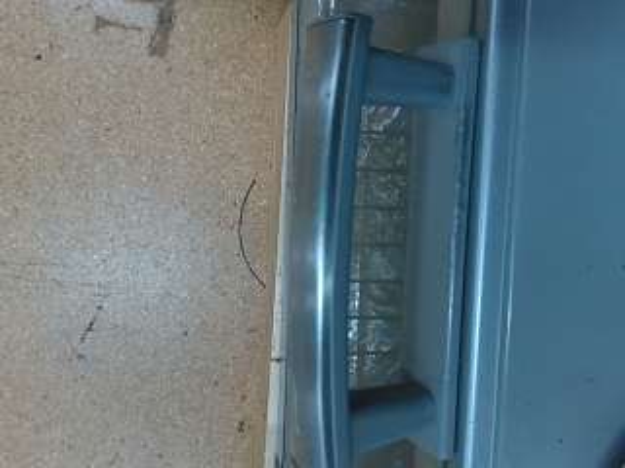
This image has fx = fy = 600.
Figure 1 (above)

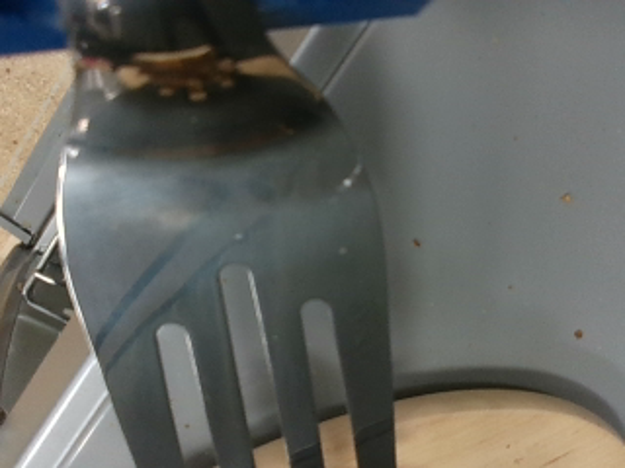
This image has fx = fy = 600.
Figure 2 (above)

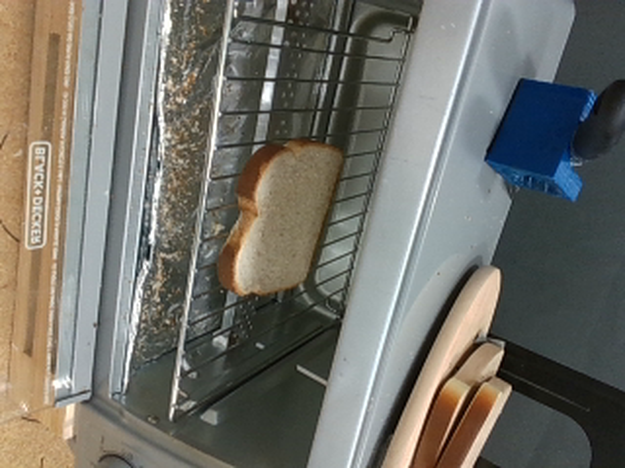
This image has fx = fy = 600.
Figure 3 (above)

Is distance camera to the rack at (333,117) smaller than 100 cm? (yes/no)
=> Yes
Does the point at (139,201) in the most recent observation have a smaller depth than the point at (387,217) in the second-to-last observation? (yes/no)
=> No
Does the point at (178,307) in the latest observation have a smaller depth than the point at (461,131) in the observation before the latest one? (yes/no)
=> No
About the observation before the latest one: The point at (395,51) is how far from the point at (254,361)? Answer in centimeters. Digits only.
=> 7.4
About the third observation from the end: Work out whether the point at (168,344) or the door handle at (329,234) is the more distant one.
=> point at (168,344)
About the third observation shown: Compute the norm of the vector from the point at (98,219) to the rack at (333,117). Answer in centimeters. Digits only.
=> 21.5
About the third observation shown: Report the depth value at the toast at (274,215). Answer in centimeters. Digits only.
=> 35.9
